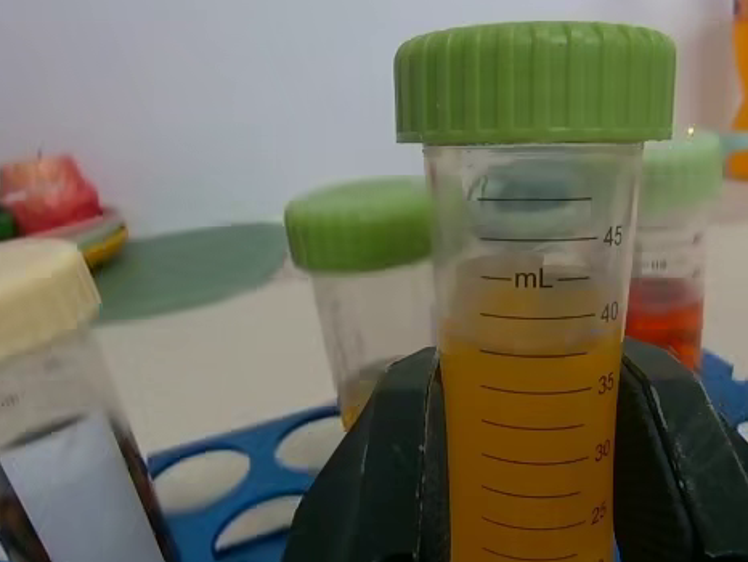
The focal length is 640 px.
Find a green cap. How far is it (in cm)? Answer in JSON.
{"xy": [506, 82], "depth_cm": 6.8}
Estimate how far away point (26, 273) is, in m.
0.109
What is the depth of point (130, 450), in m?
0.133
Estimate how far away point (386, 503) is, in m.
0.063
